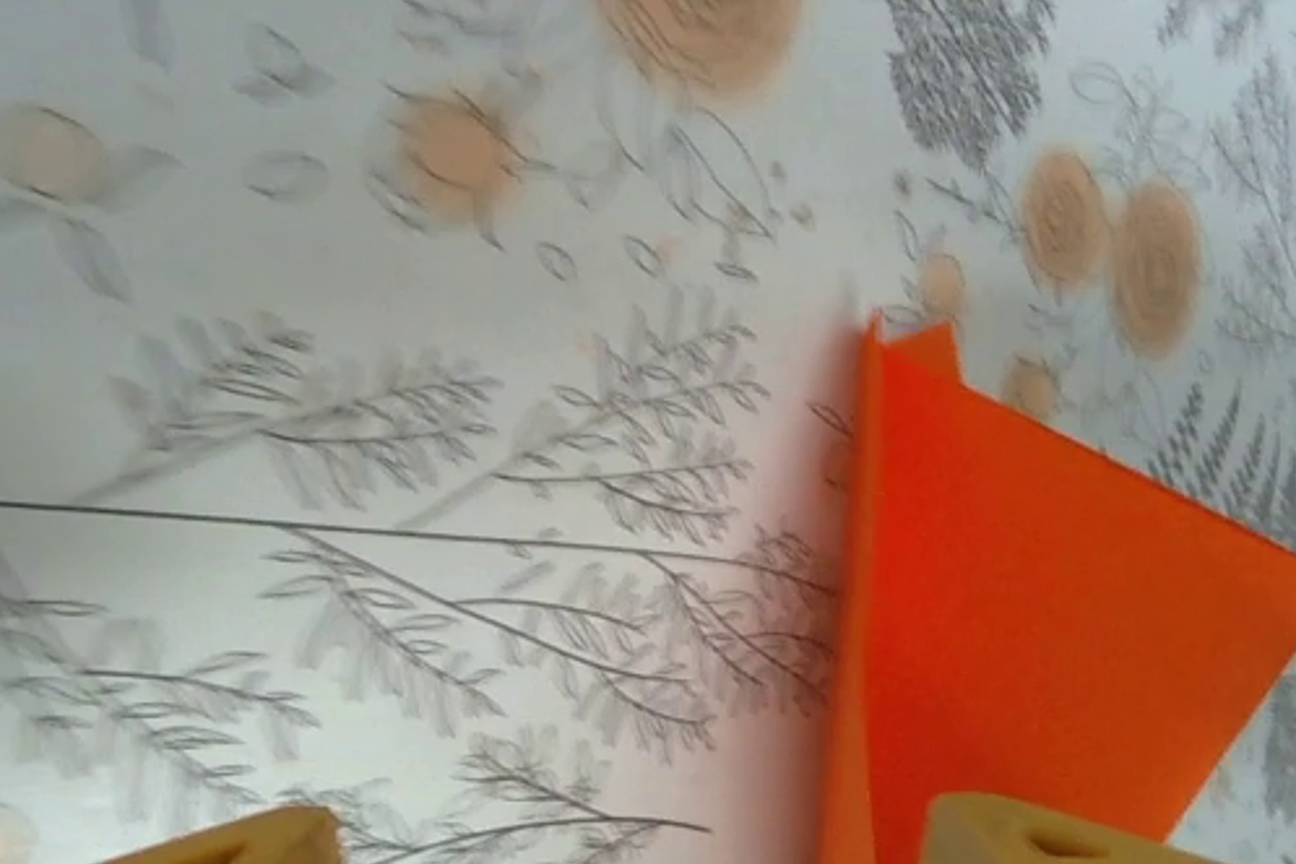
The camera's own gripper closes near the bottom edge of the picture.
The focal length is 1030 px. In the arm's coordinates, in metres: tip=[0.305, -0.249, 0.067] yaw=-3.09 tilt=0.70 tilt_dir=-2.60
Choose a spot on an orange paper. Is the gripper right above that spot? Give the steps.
Orange paper: pixel (990, 545)
Spot straight below the gripper: (377, 682)
Gap right in the image ≈ 0.107 m
Gap up in the image ≈ 0.006 m
Image right, in the arm's axes = (cos(yaw), sin(yaw)) = (cos(-3.09), sin(-3.09)) = (-0.999, -0.052)
Image up, in the arm's axes = (-sin(yaw), cos(yaw)) = (0.052, -0.999)
Move = gap right · image right + gap up · image up = 0.107 · (-0.999, -0.052) + 0.006 · (0.052, -0.999) = (-0.107, -0.012) m
Goal = tip + move = (0.305, -0.249) + (-0.107, -0.012) = (0.198, -0.261) m
Length of the move = √((-0.107)² + (-0.012)²) = 0.108 m
Lined up (within 0.02 m)? 0.108 ≥ 0.02, so no
